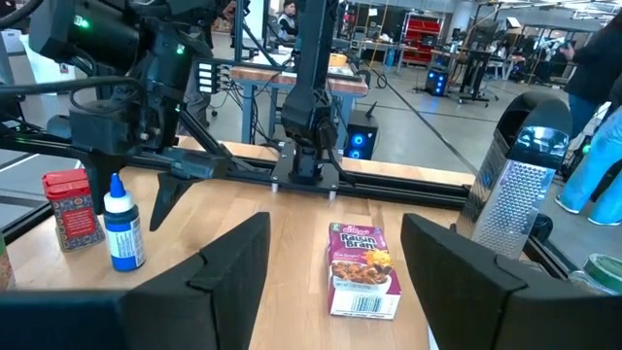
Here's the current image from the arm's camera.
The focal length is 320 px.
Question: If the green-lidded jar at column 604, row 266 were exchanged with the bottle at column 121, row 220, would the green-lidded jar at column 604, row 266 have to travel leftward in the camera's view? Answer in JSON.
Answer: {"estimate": "yes"}

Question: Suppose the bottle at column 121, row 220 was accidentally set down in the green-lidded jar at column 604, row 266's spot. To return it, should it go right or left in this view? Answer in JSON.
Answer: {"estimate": "left"}

